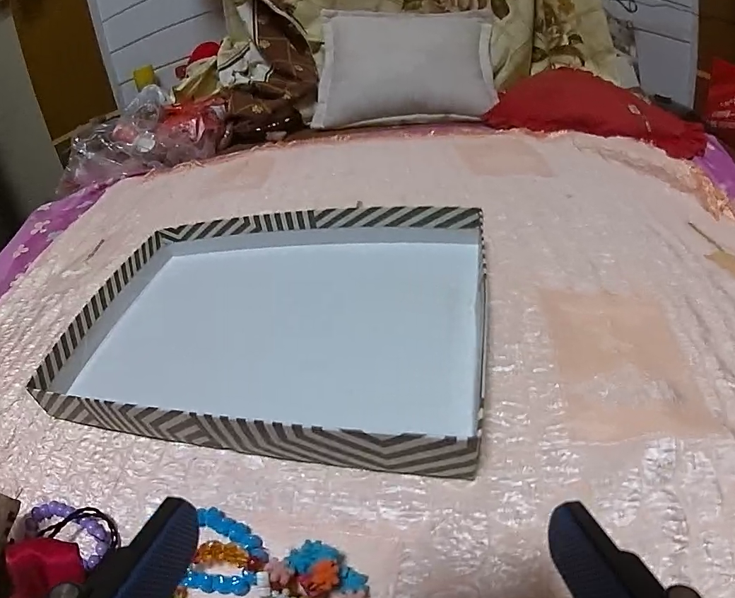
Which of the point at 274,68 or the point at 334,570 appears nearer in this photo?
the point at 334,570

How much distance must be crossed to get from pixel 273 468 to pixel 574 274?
27.0cm

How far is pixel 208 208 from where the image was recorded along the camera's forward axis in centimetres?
54.7

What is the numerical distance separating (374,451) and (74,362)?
280 mm

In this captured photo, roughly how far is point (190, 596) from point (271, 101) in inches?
37.79

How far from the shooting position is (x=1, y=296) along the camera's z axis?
1.605ft

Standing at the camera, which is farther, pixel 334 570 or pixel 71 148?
pixel 71 148

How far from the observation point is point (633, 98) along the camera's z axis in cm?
60.1

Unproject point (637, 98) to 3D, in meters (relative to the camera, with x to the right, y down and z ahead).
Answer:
(0.467, -0.384, 0.604)

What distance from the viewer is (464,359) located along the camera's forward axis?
0.26 m

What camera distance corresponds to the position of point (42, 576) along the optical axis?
0.12 m

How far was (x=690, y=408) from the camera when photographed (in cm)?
20.7

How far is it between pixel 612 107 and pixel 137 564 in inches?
31.04

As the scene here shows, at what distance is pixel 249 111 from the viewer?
2.955ft

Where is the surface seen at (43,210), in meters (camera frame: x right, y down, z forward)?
(-0.702, -0.232, 0.745)

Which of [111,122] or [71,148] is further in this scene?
[111,122]

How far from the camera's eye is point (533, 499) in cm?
18.3

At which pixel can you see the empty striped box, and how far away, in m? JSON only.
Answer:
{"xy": [261, 427], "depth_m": 0.201}
